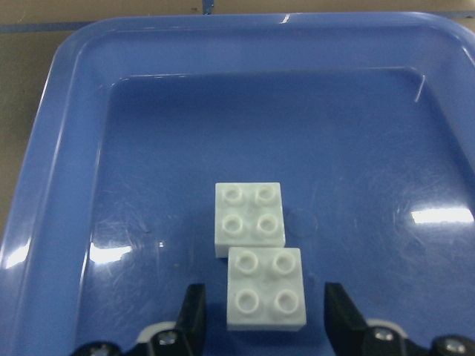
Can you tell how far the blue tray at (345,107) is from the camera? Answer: ~22cm
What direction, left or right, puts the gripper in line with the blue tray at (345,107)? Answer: right
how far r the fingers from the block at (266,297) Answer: ~2cm
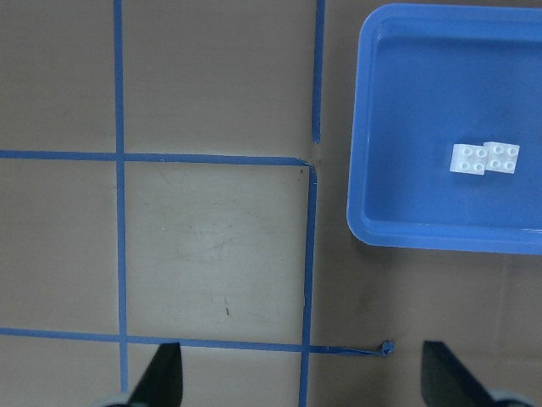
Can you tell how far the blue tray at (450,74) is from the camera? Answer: ~46cm
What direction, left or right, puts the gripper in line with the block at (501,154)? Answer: right
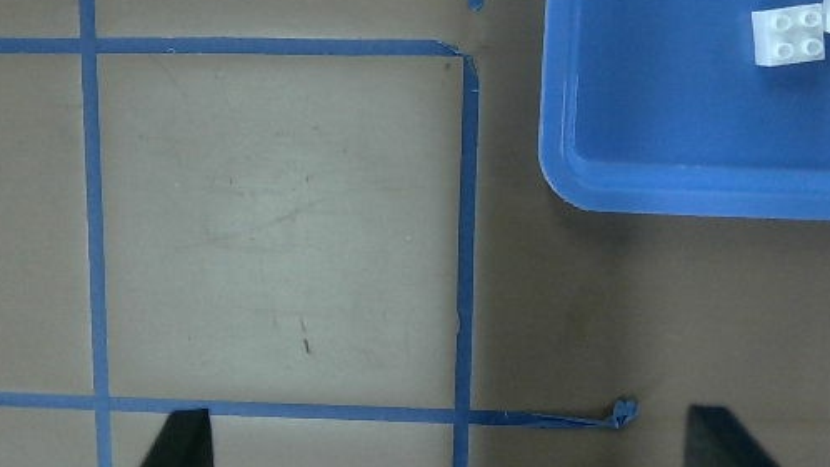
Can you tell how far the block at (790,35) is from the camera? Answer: ~44cm
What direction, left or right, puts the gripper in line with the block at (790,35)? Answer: right
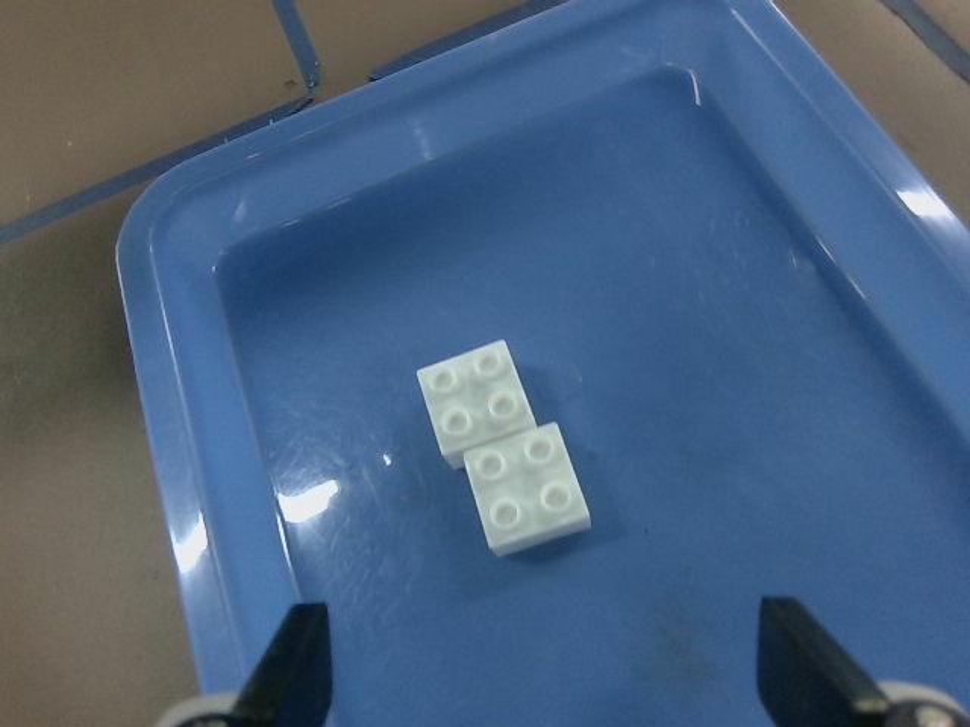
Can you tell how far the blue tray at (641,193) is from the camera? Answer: ~27cm
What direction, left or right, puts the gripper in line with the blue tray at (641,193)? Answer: right
